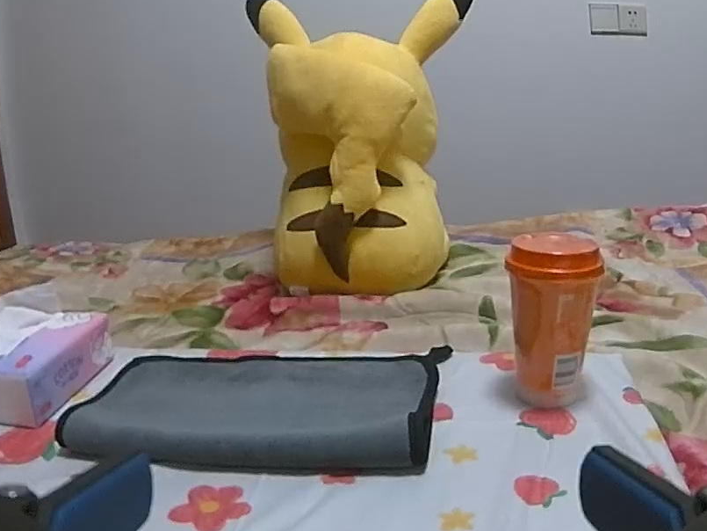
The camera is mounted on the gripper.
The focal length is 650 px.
Would choosing the orange cup be an error if the request was for whichever of the orange cup and the yellow plush toy is further left in the image?
=> yes
Cropping in from just one edge, from which edge, top or bottom, would the orange cup survive longer than the yellow plush toy?
=> top
If the camera were level and pointing due north, would the tissue box near (x=22, y=388) be toward the east or west?
=> west
If you rotated this photo by 180 degrees, would the orange cup be the higher of the two, compared with the yellow plush toy?
=> yes
To wedge a folded napkin into the gap between the yellow plush toy and the orange cup, which side of the yellow plush toy should it go against, from the camera's view: right or left?
=> right
Consider two claims. First: the orange cup is farther from the lens than the yellow plush toy. Second: the yellow plush toy is farther from the lens than the orange cup. Which one is correct, the first claim or the second claim?
=> the second claim
